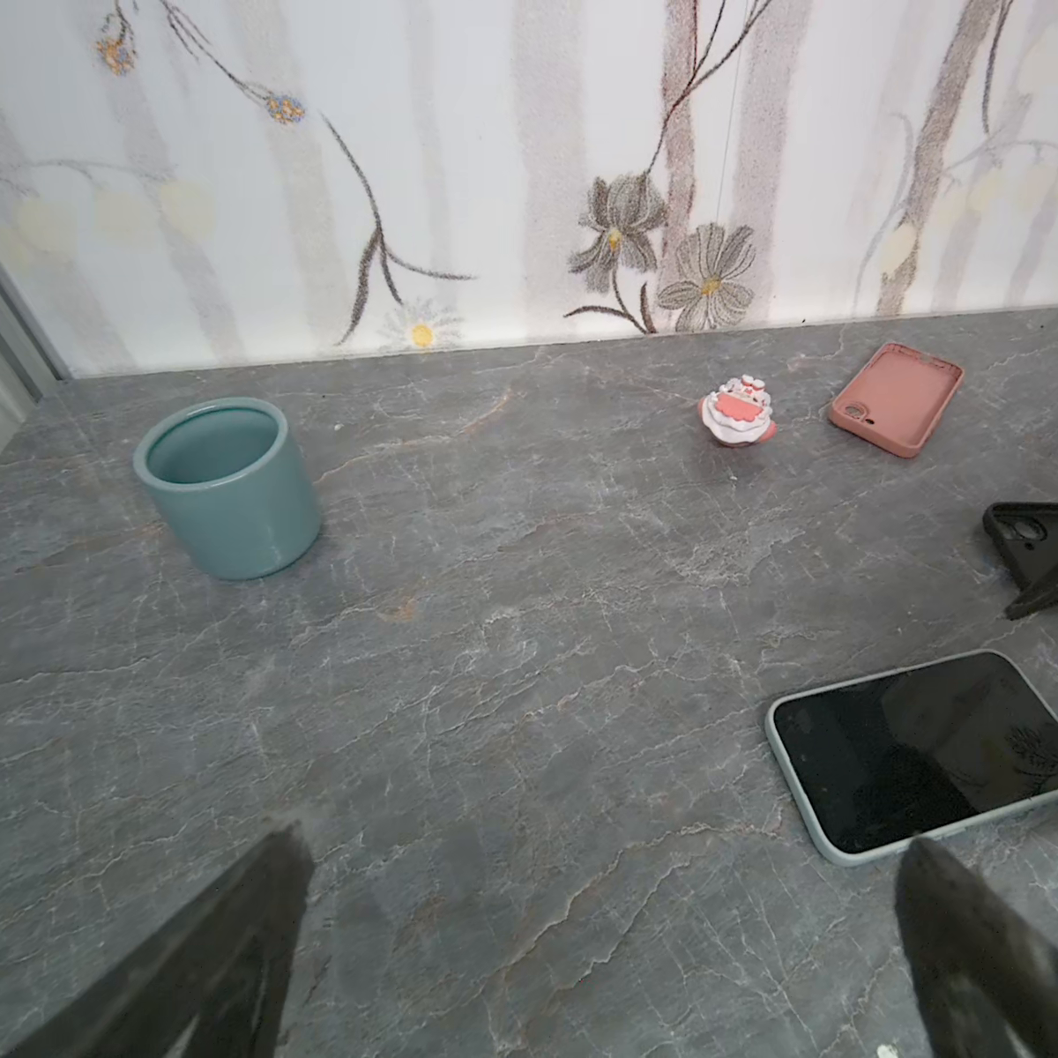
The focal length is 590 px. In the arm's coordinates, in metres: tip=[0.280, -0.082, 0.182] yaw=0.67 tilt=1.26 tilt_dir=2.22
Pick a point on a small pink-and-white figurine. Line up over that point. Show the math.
Small pink-and-white figurine: at (736, 420)
Going straight down, the gripper lands at: (572, 1037)
Gap right in the image ≈ 0.111 m
Gap up in the image ≈ 0.320 m
Image right, in the arm's axes = (cos(yaw), sin(yaw)) = (cos(0.67), sin(0.67)) = (0.784, 0.621)
Image up, in the arm's axes = (-sin(yaw), cos(yaw)) = (-0.621, 0.784)
Move = gap right * image right + gap up * image up = 0.111 * (0.784, 0.621) + 0.320 * (-0.621, 0.784) = (-0.112, 0.320) m
New position = tip + move = (0.280, -0.082) + (-0.112, 0.320) = (0.168, 0.238) m
Distance to move = sqrt((-0.112)^2 + 0.320^2) = 0.339 m
Lined up before moving (within 0.02 m)? 0.339 >= 0.02, so no
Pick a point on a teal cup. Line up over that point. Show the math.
Teal cup: at (184, 465)
Going straight down, the gripper lands at: (572, 1037)
Gap right in the image ≈ -0.229 m
Gap up in the image ≈ 0.235 m
Image right, in the arm's axes = (cos(yaw), sin(yaw)) = (cos(0.67), sin(0.67)) = (0.784, 0.621)
Image up, in the arm's axes = (-sin(yaw), cos(yaw)) = (-0.621, 0.784)
Move = gap right * image right + gap up * image up = -0.229 * (0.784, 0.621) + 0.235 * (-0.621, 0.784) = (-0.325, 0.042) m
New position = tip + move = (0.280, -0.082) + (-0.325, 0.042) = (-0.045, -0.040) m
Distance to move = sqrt((-0.325)^2 + 0.042^2) = 0.328 m
Lined up before moving (within 0.02 m)? 0.328 >= 0.02, so no
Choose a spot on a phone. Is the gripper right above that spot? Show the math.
Phone: at (936, 747)
Going straight down, the gripper lands at: (572, 1037)
Gap right in the image ≈ 0.180 m
Gap up in the image ≈ 0.103 m
Image right, in the arm's axes = (cos(yaw), sin(yaw)) = (cos(0.67), sin(0.67)) = (0.784, 0.621)
Image up, in the arm's axes = (-sin(yaw), cos(yaw)) = (-0.621, 0.784)
Move = gap right * image right + gap up * image up = 0.180 * (0.784, 0.621) + 0.103 * (-0.621, 0.784) = (0.077, 0.193) m
New position = tip + move = (0.280, -0.082) + (0.077, 0.193) = (0.357, 0.111) m
Distance to move = sqrt(0.077^2 + 0.193^2) = 0.208 m
Lined up (within 0.02 m)? 0.208 >= 0.02, so no
